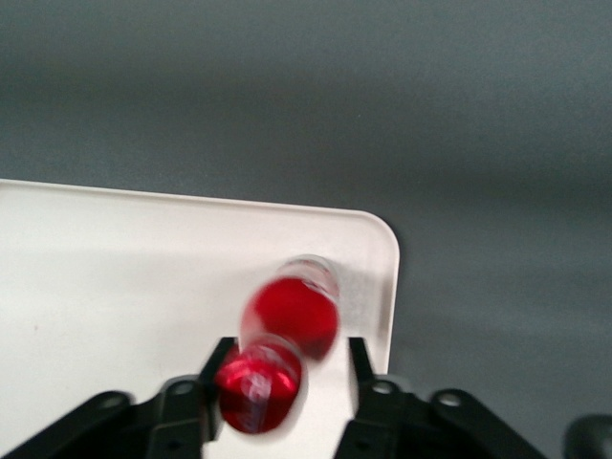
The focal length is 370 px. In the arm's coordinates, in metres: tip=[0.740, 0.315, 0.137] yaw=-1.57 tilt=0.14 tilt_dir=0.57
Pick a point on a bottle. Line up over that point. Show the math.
Bottle: pixel (290, 320)
Going straight down, the gripper lands at: (287, 356)
Offset right in the image ≈ 0.000 m
Offset up in the image ≈ 0.013 m
Image right, in the arm's axes = (cos(yaw), sin(yaw)) = (cos(-1.57), sin(-1.57)) = (0.001, -1.000)
Image up, in the arm's axes = (-sin(yaw), cos(yaw)) = (1.000, 0.001)
Move = offset right × image right + offset up × image up = 0.000 × (0.001, -1.000) + 0.013 × (1.000, 0.001) = (0.013, 0.000) m
Target = tip + move = (0.740, 0.315) + (0.013, 0.000) = (0.753, 0.315) m
Length of the move = √(0.013² + 0.000²) = 0.013 m
Lined up to begin with (within 0.02 m)? 0.013 < 0.02, so yes
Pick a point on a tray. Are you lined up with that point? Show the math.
Tray: pixel (124, 284)
Going straight down, the gripper lands at: (287, 356)
Offset right in the image ≈ -0.160 m
Offset up in the image ≈ 0.009 m
Image right, in the arm's axes = (cos(yaw), sin(yaw)) = (cos(-1.57), sin(-1.57)) = (0.001, -1.000)
Image up, in the arm's axes = (-sin(yaw), cos(yaw)) = (1.000, 0.001)
Move = offset right × image right + offset up × image up = -0.160 × (0.001, -1.000) + 0.009 × (1.000, 0.001) = (0.009, 0.160) m
Target = tip + move = (0.740, 0.315) + (0.009, 0.160) = (0.749, 0.475) m
Length of the move = √(0.009² + 0.160²) = 0.160 m
Lined up (within 0.02 m)? 0.160 ≥ 0.02, so no
